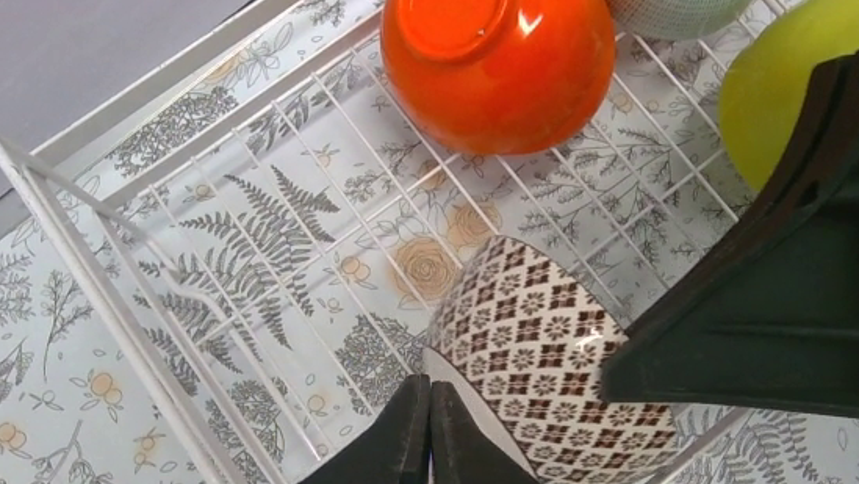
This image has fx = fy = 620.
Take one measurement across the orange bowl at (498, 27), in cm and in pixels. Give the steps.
Physical size ~ 11.3 cm
Edges: (382, 45), (614, 45)
Size in pixels = 614 - 382 = 232 px
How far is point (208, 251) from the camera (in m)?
0.36
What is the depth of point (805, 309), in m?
0.18
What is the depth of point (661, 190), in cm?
36.8
